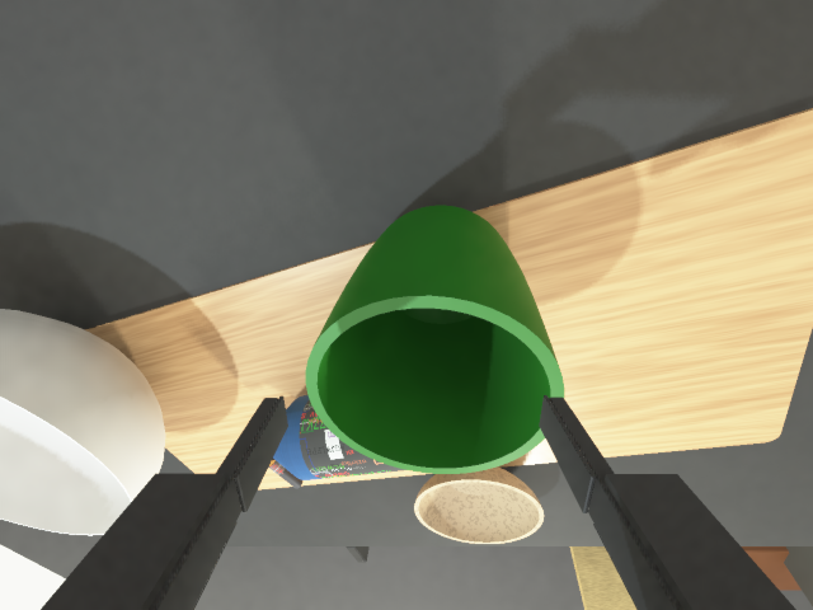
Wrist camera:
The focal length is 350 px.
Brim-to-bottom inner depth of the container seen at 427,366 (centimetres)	10
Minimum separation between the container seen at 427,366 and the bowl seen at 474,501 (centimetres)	13
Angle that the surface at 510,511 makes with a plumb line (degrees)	43
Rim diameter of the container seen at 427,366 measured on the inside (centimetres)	9
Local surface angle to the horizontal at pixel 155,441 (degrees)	70
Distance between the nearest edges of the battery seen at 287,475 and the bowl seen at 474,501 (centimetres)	13
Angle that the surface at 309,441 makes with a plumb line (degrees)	47
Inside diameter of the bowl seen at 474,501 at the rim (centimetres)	11
